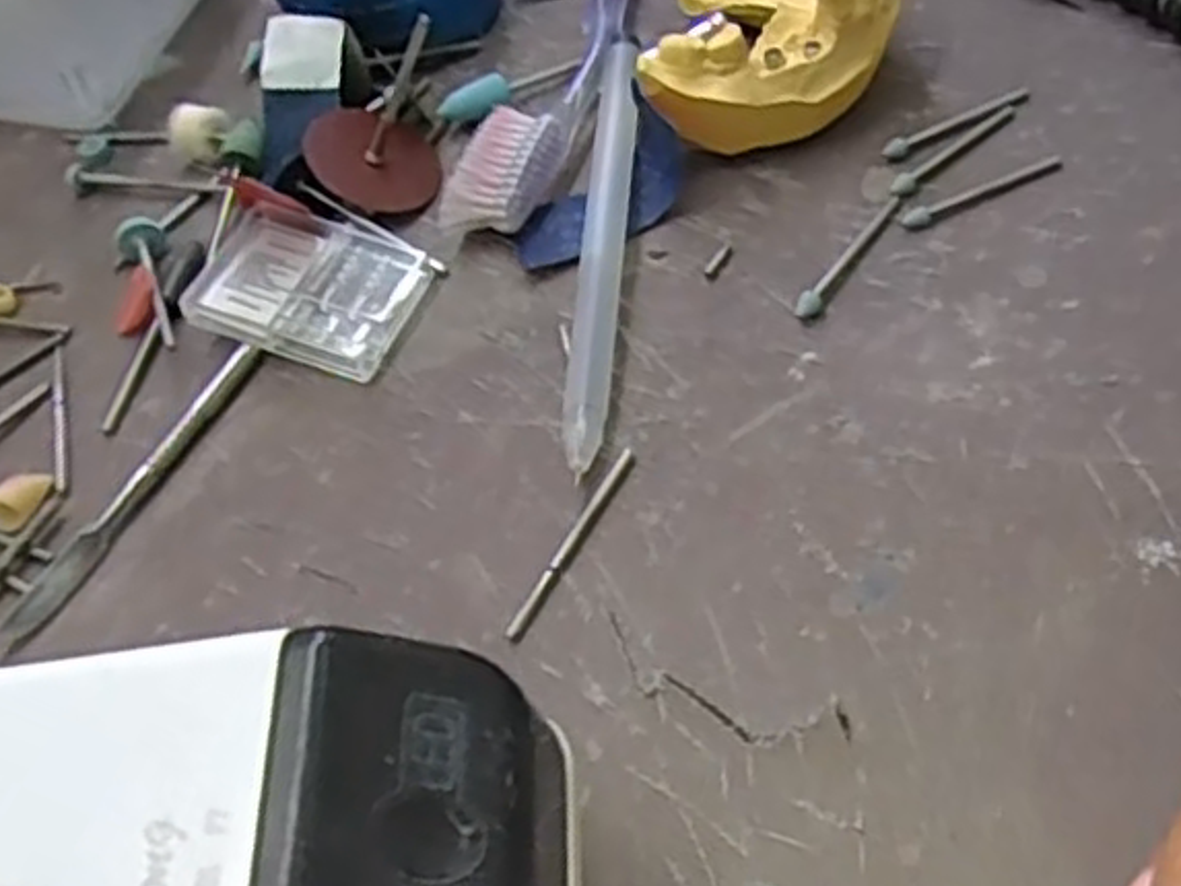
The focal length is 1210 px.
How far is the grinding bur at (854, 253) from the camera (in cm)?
27.1
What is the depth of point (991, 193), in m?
0.278
